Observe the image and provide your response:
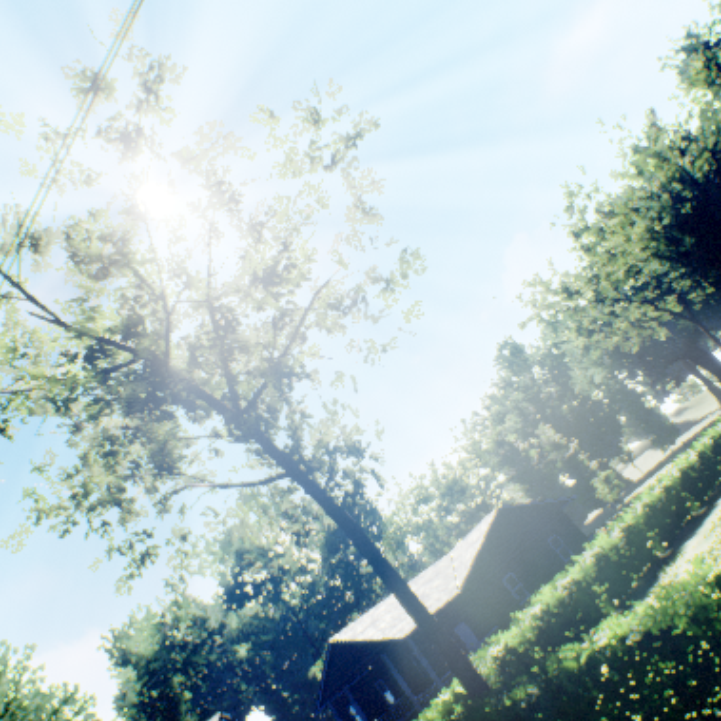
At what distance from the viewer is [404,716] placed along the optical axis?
118ft

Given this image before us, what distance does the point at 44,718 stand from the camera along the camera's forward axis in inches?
2748

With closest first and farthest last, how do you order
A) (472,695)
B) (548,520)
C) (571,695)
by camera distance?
(571,695)
(472,695)
(548,520)

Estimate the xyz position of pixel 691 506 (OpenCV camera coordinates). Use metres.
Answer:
(17.31, 7.65, 31.58)

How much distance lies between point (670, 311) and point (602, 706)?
61.1m

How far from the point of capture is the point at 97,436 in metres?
22.4

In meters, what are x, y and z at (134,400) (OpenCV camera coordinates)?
(-6.59, 1.16, 17.85)

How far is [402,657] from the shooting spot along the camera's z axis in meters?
37.1

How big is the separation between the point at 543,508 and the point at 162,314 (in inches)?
1092

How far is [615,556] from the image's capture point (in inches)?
1105

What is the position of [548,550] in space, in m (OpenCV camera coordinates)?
(11.11, 11.20, 35.74)

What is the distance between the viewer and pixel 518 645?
71.3 ft

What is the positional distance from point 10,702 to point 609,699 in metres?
29.6

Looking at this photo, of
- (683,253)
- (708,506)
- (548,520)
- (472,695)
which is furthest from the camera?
(683,253)

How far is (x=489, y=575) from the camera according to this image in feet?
108

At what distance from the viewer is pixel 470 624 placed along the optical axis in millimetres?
32297

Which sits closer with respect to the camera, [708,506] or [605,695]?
[605,695]

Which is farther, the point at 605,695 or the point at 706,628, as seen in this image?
the point at 605,695

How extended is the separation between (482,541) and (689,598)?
79.8 ft

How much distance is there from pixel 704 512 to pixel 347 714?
28.3 metres

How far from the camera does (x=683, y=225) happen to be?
136 ft

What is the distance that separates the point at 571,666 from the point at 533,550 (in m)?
25.0

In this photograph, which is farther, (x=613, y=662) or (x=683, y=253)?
(x=683, y=253)
